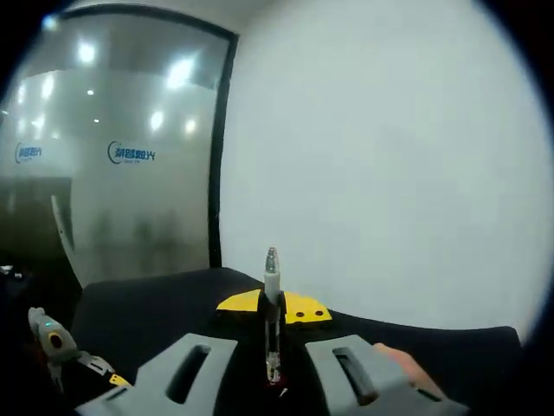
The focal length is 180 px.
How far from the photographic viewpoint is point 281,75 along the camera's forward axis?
0.60m

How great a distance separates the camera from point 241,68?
31.84 inches

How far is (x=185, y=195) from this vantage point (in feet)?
2.67

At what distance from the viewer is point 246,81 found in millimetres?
772

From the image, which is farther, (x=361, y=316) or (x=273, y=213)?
(x=273, y=213)

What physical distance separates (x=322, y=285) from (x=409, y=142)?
45.2 cm

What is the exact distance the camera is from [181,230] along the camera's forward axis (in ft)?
2.62

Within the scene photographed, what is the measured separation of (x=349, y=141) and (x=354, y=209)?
0.584 feet

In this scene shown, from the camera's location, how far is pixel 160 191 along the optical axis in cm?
72.3

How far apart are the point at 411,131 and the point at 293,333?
461 mm

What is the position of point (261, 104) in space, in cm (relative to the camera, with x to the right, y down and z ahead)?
(-5.6, -43.5, 68.1)

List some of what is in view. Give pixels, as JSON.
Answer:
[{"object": "glass partition", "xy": [112, 164]}]

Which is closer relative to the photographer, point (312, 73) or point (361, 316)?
point (361, 316)

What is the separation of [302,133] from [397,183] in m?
0.33

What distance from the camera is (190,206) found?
0.83m

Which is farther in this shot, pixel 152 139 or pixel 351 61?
pixel 152 139

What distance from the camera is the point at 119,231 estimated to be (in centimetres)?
58.2

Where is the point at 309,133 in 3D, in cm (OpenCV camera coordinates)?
(10.5, -22.9, 52.2)
